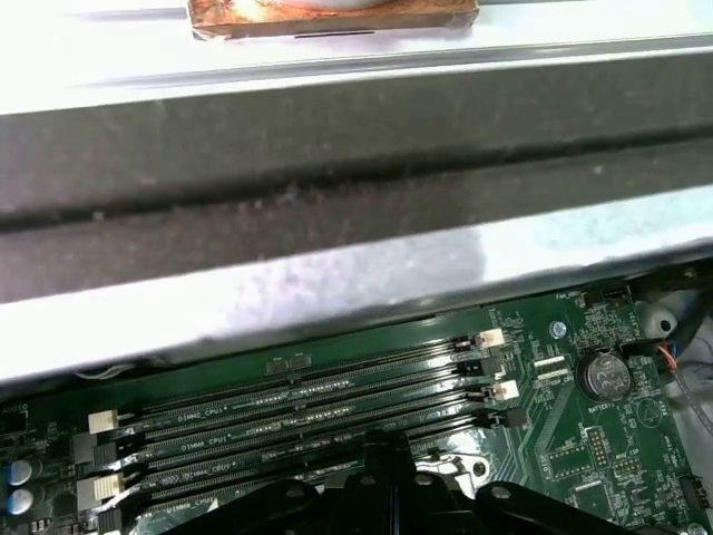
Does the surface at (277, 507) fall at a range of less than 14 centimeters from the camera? yes
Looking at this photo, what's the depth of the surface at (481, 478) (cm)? It's about 17.5 centimeters away.
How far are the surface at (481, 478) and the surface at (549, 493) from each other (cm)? 3.0 centimeters or so.
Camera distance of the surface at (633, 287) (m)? It's about 0.204 meters away.
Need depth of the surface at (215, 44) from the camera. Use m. It's about 0.226 meters away.
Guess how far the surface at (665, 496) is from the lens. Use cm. Approximately 18.6 centimeters.
